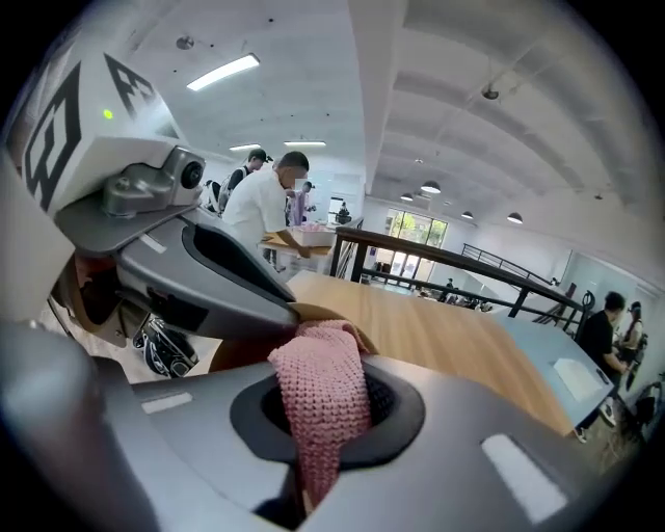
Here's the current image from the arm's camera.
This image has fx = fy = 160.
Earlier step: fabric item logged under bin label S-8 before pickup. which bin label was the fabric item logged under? It was logged under bin label S-8.
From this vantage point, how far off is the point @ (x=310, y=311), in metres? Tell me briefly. The point @ (x=310, y=311) is at a depth of 0.11 m.
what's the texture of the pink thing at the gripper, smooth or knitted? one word Knitted
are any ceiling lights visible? Yes, there are several lights on the ceiling.
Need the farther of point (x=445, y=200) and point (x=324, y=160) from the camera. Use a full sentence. In this photo, of point (x=445, y=200) and point (x=324, y=160), the more distant one is point (x=445, y=200).
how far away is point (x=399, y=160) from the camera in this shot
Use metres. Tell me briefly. Point (x=399, y=160) has a depth from the camera of 4.40 m.
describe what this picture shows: A wide-angle view from a grey gripper with a pink textured piece of fabric at its jaws, next to a wood-topped table in a bright white room with people working in the background.
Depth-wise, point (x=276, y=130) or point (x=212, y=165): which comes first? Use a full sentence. Comparing point (x=276, y=130) with point (x=212, y=165), the nearer to the camera is point (x=276, y=130).
